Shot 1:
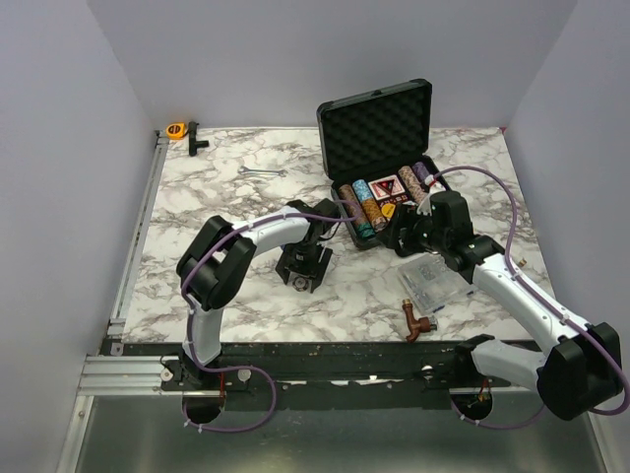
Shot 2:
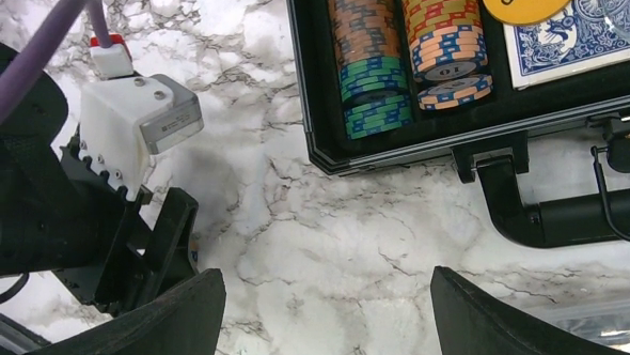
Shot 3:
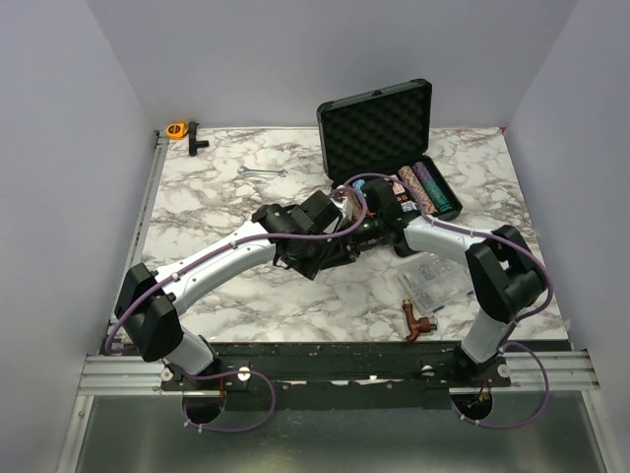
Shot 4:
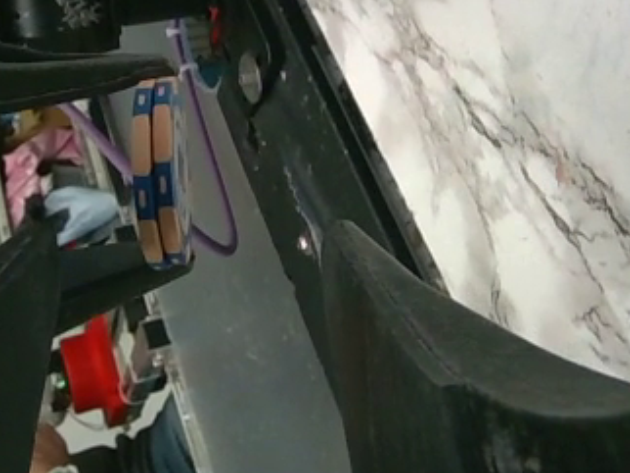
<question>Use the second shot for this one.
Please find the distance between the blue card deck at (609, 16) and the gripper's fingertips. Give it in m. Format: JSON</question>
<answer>{"result_m": 0.178}</answer>
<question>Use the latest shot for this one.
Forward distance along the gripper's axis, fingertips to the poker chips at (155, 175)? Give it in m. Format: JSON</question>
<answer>{"result_m": 0.007}</answer>
